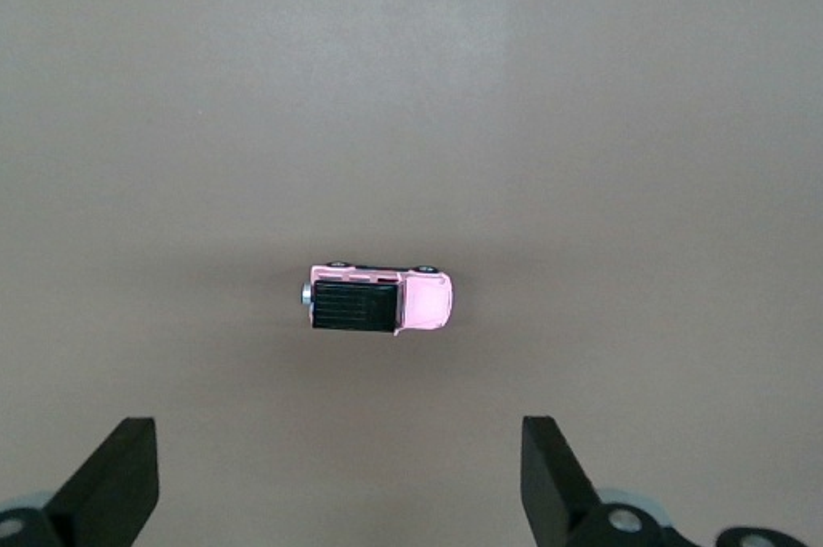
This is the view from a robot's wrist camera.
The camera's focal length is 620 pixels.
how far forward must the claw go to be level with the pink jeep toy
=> 14.0 inches
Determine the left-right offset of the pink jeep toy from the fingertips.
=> 0.3 inches right
